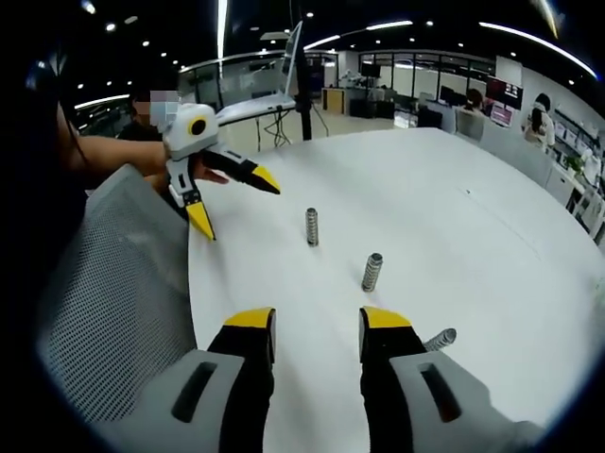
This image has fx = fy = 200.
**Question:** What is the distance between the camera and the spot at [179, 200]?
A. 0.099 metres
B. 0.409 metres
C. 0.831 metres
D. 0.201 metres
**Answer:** D

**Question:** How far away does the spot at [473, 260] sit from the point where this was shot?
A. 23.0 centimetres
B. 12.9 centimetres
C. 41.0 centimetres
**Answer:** A

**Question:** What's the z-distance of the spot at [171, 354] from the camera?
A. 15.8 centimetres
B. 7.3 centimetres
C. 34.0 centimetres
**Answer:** A

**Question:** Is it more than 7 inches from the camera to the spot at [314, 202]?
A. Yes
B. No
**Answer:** A

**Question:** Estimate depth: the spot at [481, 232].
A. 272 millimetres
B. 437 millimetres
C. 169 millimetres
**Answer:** A

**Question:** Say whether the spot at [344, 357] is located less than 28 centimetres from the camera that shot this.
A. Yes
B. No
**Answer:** A

